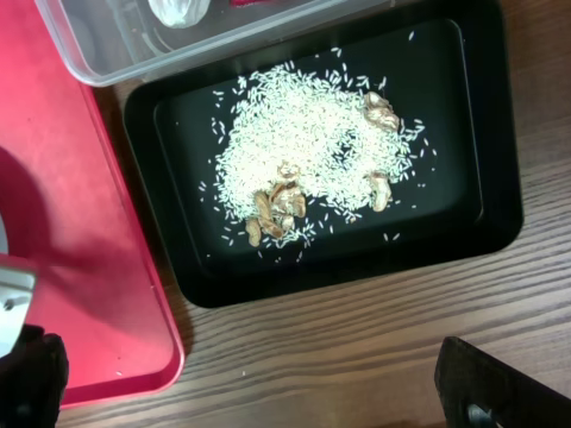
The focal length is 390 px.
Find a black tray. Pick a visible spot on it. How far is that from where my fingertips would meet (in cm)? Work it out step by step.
Where the fingertips would meet: at (250, 354), depth ≈ 9.5 cm
Black tray: at (443, 67), depth ≈ 29.1 cm
Ahead = object depth - fingertip depth = 29.1 - 9.5 = 19.6 cm
Right of the fingertips ≈ 14.6 cm
Down from the fingertips ≈ -14.6 cm
Distance = sqrt(ahead^2 + right^2 + down^2) = sqrt(19.6^2 + 14.6^2 + (-14.6)^2) = 28.5 cm
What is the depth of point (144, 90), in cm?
30.2
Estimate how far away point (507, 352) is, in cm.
34.5
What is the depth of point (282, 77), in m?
0.305
